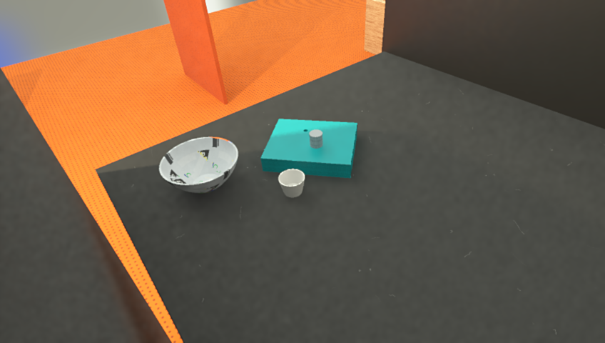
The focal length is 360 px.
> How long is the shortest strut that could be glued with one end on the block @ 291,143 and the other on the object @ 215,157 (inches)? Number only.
2
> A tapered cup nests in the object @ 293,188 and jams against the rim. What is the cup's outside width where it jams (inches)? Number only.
2
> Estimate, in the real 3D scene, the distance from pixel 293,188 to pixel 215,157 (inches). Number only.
9
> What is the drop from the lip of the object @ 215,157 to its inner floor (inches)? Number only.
3
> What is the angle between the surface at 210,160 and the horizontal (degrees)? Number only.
48
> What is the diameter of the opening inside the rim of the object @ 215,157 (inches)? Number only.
6
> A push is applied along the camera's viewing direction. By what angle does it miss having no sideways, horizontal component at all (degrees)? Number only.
51
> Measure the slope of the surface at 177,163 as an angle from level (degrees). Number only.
56
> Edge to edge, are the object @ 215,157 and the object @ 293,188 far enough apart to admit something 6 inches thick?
No
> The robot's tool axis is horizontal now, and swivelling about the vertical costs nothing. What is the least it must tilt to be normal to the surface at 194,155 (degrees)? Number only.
36
